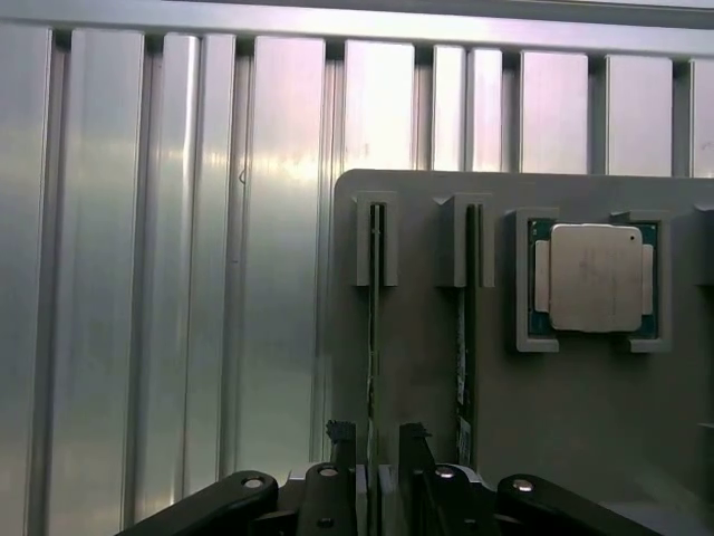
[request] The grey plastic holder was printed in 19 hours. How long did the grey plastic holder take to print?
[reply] 19 hours
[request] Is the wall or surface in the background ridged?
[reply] Yes, it is
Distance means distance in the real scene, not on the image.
[request] Please compute the straight-line distance between the spot at 175,17 and the spot at 83,323.
[reply] The spot at 175,17 and the spot at 83,323 are 5.5 in apart.
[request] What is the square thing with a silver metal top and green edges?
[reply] A computer processor
[request] Can you tell how far the spot at 619,50 is from the camera?
[reply] From the lens, the spot at 619,50 is about 7.9 in away.
[request] How far off is the CPU at pixel 594,278 from whoever took this picture?
[reply] The photo places the CPU at pixel 594,278 at a depth of 6.8 in.
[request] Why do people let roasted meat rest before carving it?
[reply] Resting helps the meat keep its juices when it is cut.
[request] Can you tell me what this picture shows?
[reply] A black robot gripper reaches toward a thin upright board in a grey holder that also carries a processor, with ridged silver metal behind it.
[request] how far between the CPU at pixel 594,278 and the ram at pixel 376,335
[reply] The distance of the CPU at pixel 594,278 from the ram at pixel 376,335 is about 3.5 in.
